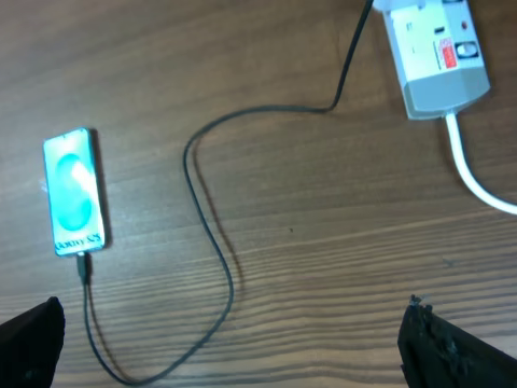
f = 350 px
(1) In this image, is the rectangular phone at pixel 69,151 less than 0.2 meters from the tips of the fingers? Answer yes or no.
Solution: no
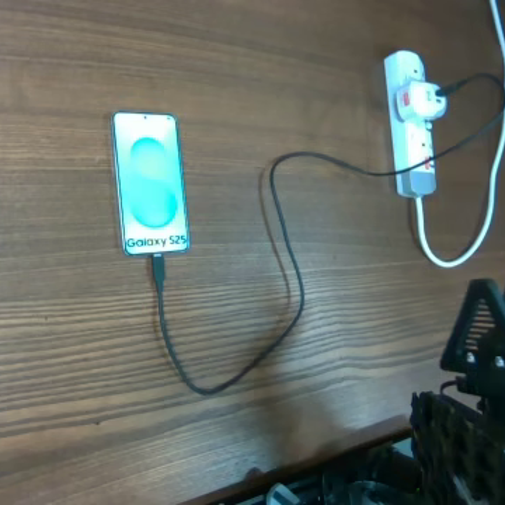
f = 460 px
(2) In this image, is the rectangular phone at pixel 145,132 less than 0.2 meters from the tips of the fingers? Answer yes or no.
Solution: no
